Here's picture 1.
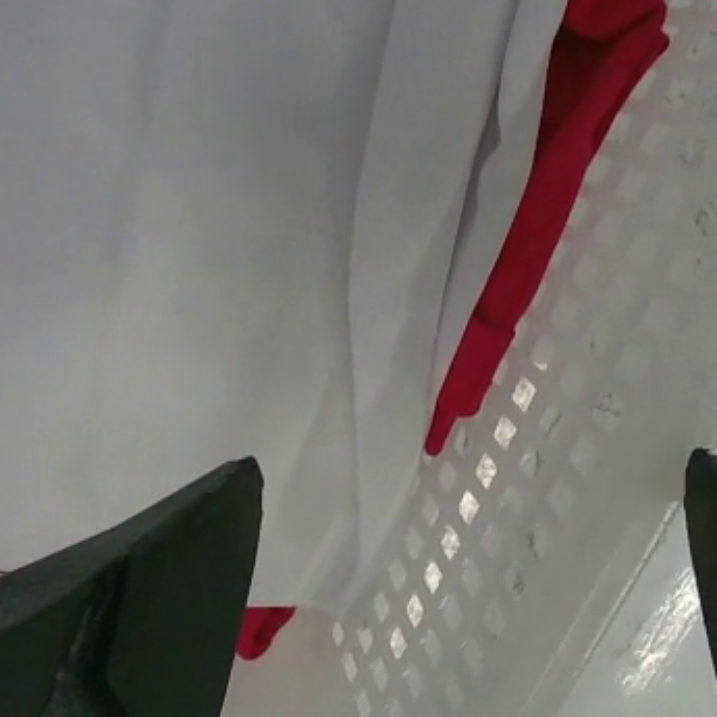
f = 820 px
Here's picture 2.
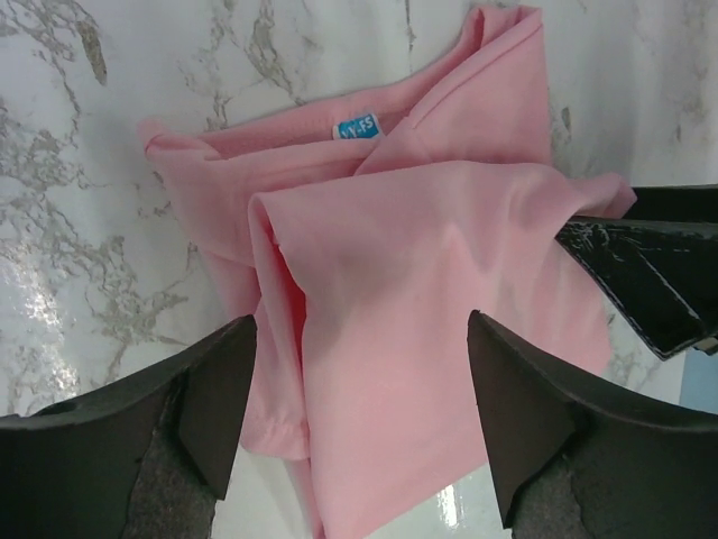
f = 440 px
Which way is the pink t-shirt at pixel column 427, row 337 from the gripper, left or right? right
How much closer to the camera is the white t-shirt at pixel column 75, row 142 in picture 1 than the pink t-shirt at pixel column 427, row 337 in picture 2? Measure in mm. 28
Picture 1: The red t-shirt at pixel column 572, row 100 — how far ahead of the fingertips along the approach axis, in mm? 78
